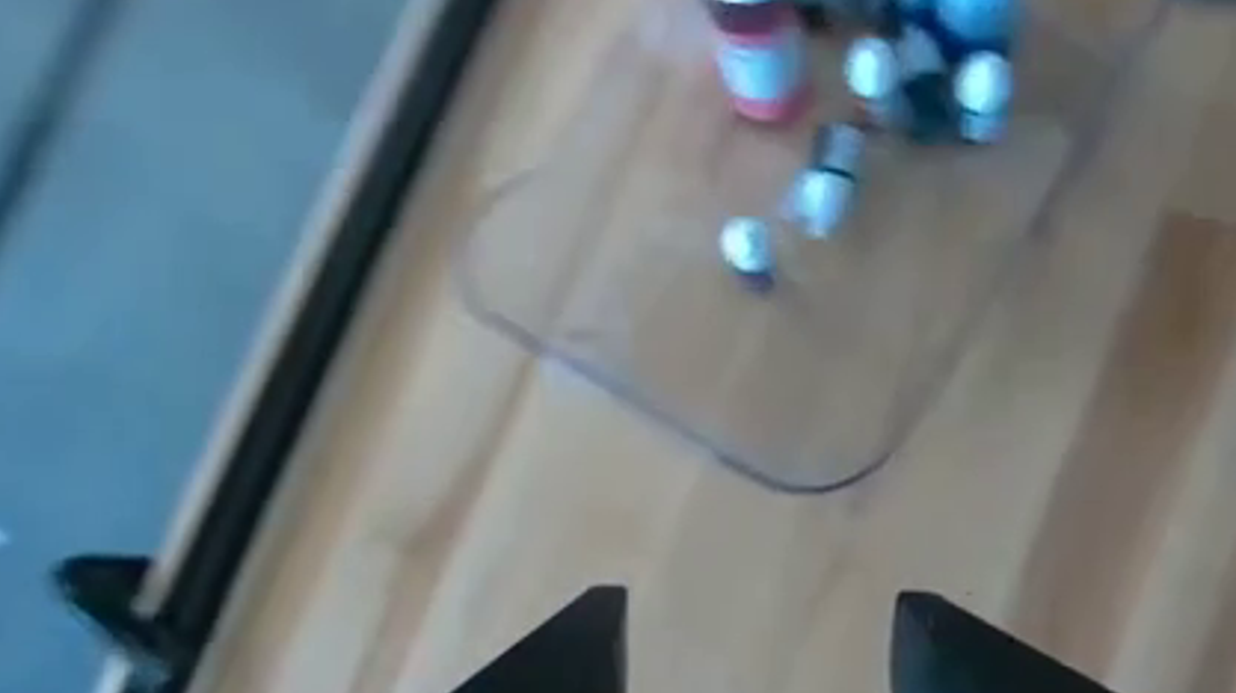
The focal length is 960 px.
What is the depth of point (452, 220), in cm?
45.1
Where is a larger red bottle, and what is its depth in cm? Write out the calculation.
Pixel: (757, 22)
Opposite edges: (719, 32), (794, 15)
Size in pixels = sqrt((794 - 719)^2 + (32 - 15)^2) = 77 px
Physical size: about 2.8 cm
Depth = focal length * physical size / size in pixels = 960 * 2.8 / 77 = 34.9 cm
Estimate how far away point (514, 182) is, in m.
0.448
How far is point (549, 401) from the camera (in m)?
0.428
